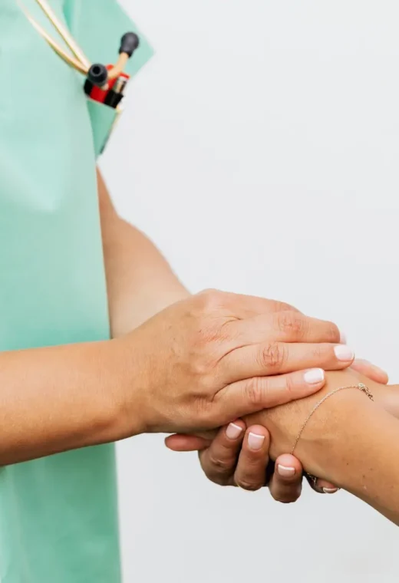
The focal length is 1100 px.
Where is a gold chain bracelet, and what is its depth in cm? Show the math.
Position in the image: (322, 400)
Edge pixels: (291, 451), (362, 383)
Apparent size = √((362 − 291)² + (451 − 383)²) = 98 px
Actual size ≈ 6.9 cm
Depth = focal length × actual size ÷ apparent size = 1100 × 6.9 ÷ 98 = 77.4 cm
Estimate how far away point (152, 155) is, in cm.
106.9
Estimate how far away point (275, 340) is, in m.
0.75
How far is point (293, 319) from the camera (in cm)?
76.7
